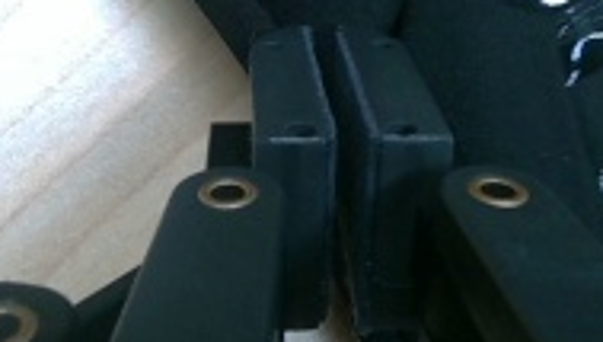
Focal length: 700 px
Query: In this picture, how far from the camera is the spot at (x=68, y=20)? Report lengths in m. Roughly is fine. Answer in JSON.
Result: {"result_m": 0.11}
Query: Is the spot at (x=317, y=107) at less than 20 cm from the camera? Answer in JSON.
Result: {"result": true}
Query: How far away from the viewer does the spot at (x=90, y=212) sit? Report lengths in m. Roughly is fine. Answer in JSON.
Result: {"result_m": 0.11}
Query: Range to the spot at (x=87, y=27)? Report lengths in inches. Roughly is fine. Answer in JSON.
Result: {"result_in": 5}
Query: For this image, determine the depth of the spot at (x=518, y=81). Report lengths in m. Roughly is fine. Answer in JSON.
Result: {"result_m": 0.12}
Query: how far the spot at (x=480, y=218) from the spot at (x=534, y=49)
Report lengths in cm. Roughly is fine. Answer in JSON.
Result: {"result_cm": 6}
